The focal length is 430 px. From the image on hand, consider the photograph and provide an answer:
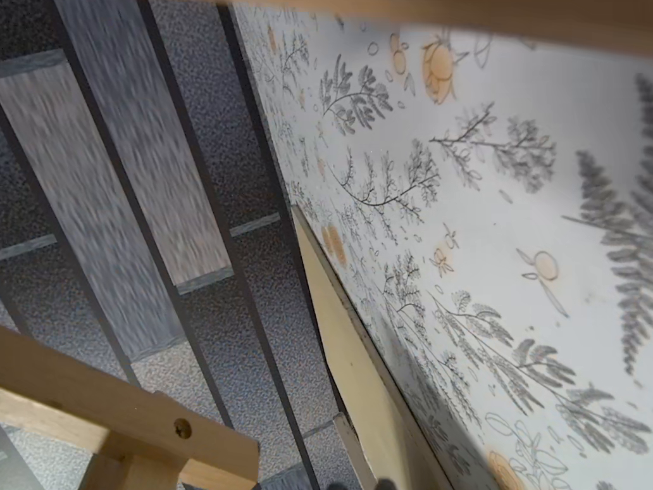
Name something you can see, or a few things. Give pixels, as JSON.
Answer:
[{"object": "easel crossbar", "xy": [4, 361]}]

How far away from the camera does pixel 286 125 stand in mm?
406

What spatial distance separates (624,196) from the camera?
3.36 inches

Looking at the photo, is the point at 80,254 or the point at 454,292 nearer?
the point at 454,292

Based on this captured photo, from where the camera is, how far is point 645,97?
0.247ft

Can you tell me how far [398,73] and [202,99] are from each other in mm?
447

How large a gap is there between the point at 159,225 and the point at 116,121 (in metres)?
0.126

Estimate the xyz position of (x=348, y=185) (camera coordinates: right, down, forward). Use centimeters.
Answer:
(1.6, -3.6, 27.7)

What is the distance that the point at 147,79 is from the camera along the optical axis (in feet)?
1.766

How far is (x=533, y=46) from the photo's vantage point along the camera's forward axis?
97mm

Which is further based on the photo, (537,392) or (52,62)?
(52,62)

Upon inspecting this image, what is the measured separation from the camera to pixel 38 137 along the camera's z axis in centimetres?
52.2

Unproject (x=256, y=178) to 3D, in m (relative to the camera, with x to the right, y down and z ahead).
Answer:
(-0.093, -0.084, 0.600)

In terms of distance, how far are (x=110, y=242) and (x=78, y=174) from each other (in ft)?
0.277

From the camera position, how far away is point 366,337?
351mm

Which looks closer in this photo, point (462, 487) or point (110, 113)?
point (462, 487)

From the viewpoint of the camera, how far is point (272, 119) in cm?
47.8

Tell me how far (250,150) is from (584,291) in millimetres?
529
